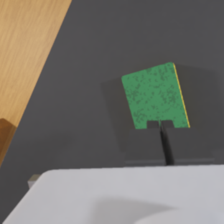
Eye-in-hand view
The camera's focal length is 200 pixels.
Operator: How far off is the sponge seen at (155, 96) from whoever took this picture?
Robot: 8.9 in
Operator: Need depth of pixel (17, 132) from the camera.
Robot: 13.5 in
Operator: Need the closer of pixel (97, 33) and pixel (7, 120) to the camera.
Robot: pixel (97, 33)
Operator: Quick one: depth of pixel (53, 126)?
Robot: 12.4 in
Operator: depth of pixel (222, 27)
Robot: 8.2 in
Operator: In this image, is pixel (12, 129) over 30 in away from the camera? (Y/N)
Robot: Y
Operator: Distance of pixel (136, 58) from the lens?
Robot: 9.9 in
